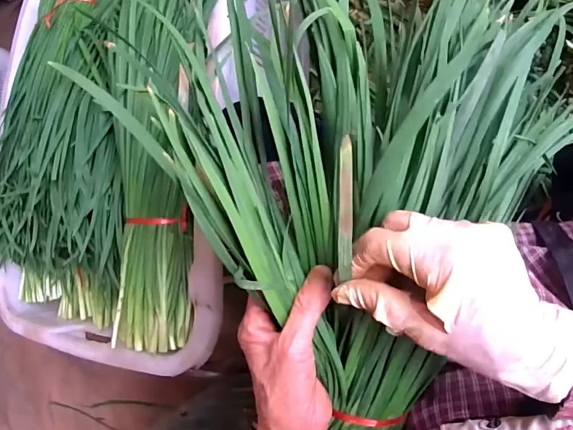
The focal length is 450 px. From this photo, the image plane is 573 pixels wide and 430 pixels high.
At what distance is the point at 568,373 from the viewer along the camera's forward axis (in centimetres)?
19.9

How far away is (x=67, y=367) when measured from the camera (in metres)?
1.040

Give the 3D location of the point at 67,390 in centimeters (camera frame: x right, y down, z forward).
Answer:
(-60.4, 45.6, 103.2)

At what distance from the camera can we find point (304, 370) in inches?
11.05

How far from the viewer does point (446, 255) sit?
21.4cm

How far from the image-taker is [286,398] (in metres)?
0.273

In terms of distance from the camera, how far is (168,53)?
1.581 feet

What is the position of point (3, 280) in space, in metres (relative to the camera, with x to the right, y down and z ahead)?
(-0.490, 0.104, 0.649)

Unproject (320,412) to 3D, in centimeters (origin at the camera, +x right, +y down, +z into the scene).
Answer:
(2.1, 13.7, 28.8)

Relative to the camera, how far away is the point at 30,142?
1.898 ft

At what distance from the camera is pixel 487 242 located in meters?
0.225

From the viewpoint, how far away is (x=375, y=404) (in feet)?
1.013
